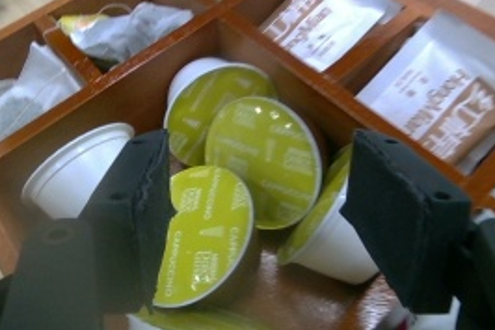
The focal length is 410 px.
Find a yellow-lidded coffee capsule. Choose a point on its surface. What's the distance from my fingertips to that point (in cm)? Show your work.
Where the fingertips would meet: pixel (256, 159), depth ≈ 11.2 cm
Yellow-lidded coffee capsule: pixel (203, 235), depth ≈ 13.8 cm
Ahead = object depth - fingertip depth = 13.8 - 11.2 = 2.6 cm
Right of the fingertips ≈ -1.6 cm
Down from the fingertips ≈ 2.8 cm
Total distance = √(ahead² + right² + down²) = √(2.6² + (-1.6)² + 2.8²) = 4.1 cm
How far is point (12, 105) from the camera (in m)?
0.188
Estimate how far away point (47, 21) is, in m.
0.195
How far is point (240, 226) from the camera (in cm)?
13.5
